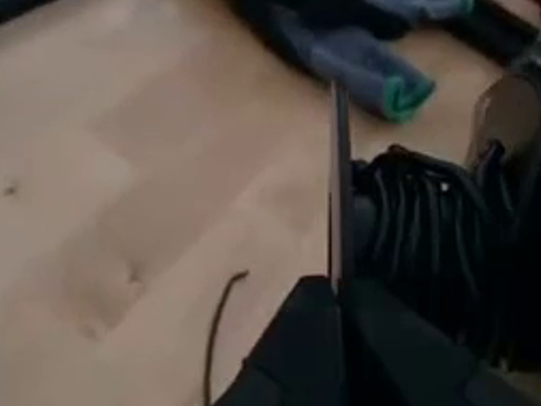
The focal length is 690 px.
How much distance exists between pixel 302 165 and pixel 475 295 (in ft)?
0.96

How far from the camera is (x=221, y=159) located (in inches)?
15.50

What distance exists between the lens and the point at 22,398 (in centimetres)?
26.5

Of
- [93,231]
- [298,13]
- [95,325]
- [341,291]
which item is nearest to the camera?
[341,291]

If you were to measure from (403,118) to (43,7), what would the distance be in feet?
0.81

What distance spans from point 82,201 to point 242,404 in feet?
0.94

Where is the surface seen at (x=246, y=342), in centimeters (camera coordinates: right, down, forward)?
(-1.1, 6.4, 31.9)

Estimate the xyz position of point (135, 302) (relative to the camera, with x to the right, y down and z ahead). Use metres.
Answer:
(-0.060, 0.044, 0.311)

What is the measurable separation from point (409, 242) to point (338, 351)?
56 millimetres

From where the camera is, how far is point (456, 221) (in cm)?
13.1

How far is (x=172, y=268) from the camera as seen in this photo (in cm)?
33.1

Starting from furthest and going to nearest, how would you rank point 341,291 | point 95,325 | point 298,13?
point 298,13
point 95,325
point 341,291

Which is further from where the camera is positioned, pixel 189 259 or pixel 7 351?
pixel 189 259

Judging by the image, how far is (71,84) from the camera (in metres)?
0.39

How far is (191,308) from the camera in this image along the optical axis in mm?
320

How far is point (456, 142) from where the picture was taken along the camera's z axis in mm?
498

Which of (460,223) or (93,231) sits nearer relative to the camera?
(460,223)

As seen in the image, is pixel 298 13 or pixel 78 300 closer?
pixel 78 300

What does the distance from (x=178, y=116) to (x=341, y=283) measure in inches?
12.40

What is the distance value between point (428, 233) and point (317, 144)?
30.8 centimetres

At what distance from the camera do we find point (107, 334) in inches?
11.62

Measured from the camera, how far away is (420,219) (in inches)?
5.18

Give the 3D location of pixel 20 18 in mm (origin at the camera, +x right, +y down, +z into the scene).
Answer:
(-148, -109, 409)
